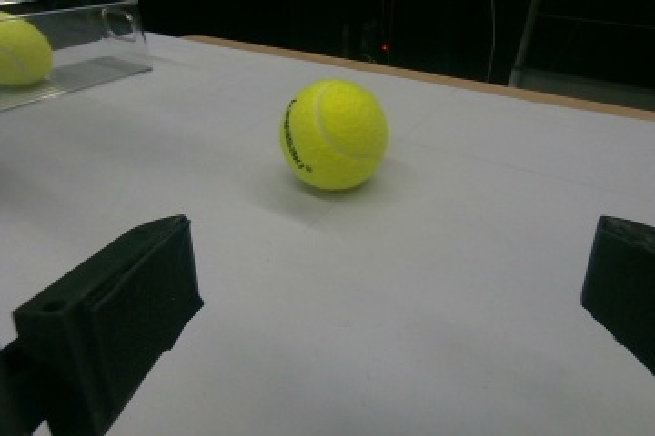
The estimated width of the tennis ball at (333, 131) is 61 millimetres.
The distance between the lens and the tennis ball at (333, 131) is 213 millimetres.
